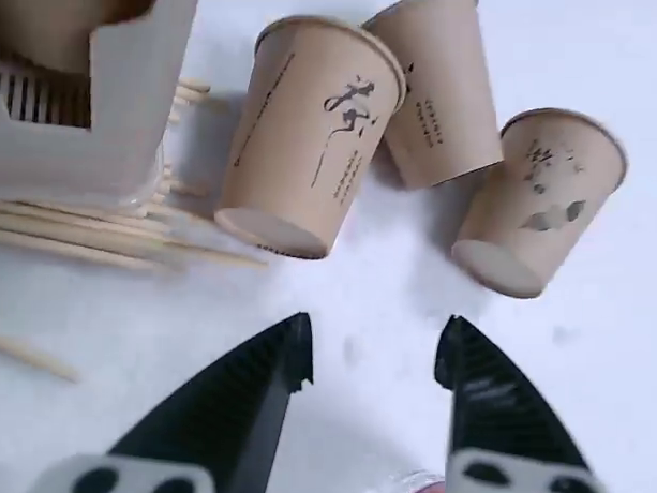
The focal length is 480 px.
- Depth-wise, how much farther is pixel x=556, y=392 than pixel x=185, y=491?
[A] 135 mm [B] 220 mm [C] 357 mm
- B
- How far does the camera sit from pixel x=557, y=341?
[A] 143 mm [B] 301 mm
- B
- I want to know how far pixel x=272, y=192 is from the camera.
[A] 387 mm [B] 188 mm
- B
